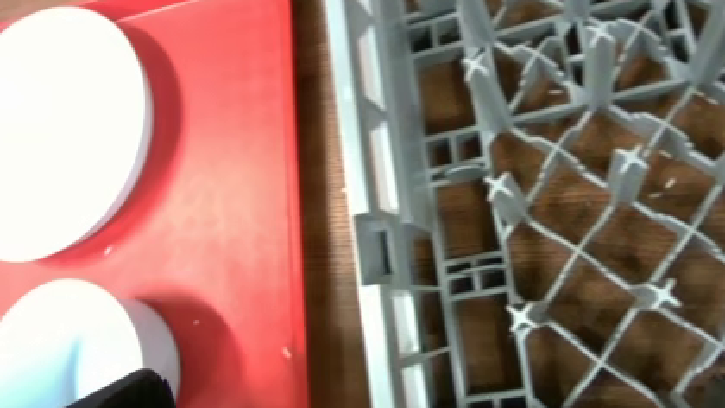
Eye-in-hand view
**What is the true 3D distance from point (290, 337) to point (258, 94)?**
16.0 cm.

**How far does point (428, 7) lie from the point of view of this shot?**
32.1 cm.

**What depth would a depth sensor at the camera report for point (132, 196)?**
40.7 cm.

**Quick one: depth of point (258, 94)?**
38.2 cm.

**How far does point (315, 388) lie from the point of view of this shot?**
33.5 cm.

